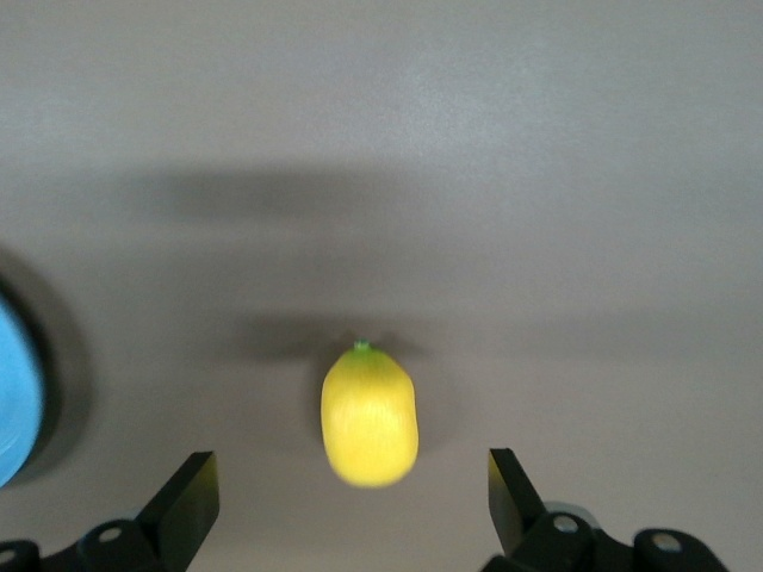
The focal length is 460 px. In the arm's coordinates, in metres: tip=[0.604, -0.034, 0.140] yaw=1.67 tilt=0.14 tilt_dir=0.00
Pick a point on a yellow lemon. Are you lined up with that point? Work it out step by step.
Yellow lemon: at (366, 399)
Spot straight below the gripper: (368, 324)
Gap right in the picture ≈ 0.000 m
Gap up in the picture ≈ -0.028 m
Picture right, in the arm's axes = (cos(yaw), sin(yaw)) = (cos(1.67), sin(1.67)) = (-0.099, 0.995)
Picture up, in the arm's axes = (-sin(yaw), cos(yaw)) = (-0.995, -0.099)
Move = gap right × picture right + gap up × picture up = 0.000 × (-0.099, 0.995) + (-0.028) × (-0.995, -0.099) = (0.028, 0.003) m
New position = tip + move = (0.604, -0.034) + (0.028, 0.003) = (0.632, -0.031) m
Length of the move = √(0.028² + 0.003²) = 0.028 m
Lined up (within 0.02 m)? 0.028 ≥ 0.02, so no
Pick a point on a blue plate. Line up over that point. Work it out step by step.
Blue plate: at (22, 378)
Spot straight below the gripper: (368, 324)
Gap right in the picture ≈ -0.223 m
Gap up in the picture ≈ -0.030 m
Picture right, in the arm's axes = (cos(yaw), sin(yaw)) = (cos(1.67), sin(1.67)) = (-0.099, 0.995)
Picture up, in the arm's axes = (-sin(yaw), cos(yaw)) = (-0.995, -0.099)
Move = gap right × picture right + gap up × picture up = -0.223 × (-0.099, 0.995) + (-0.030) × (-0.995, -0.099) = (0.052, -0.219) m
New position = tip + move = (0.604, -0.034) + (0.052, -0.219) = (0.656, -0.253) m
Length of the move = √(0.052² + (-0.219)²) = 0.225 m
Lined up to begin with (within 0.02 m)? 0.225 ≥ 0.02, so no
